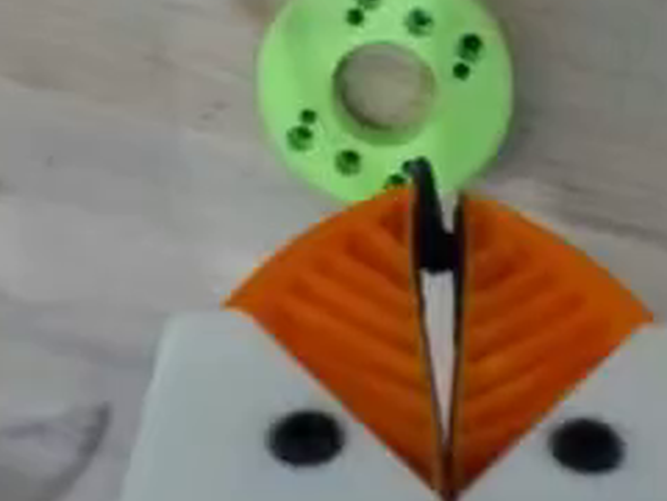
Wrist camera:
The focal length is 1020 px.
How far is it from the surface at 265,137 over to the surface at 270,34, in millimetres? 49 millimetres
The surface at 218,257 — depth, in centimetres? 40.8 centimetres
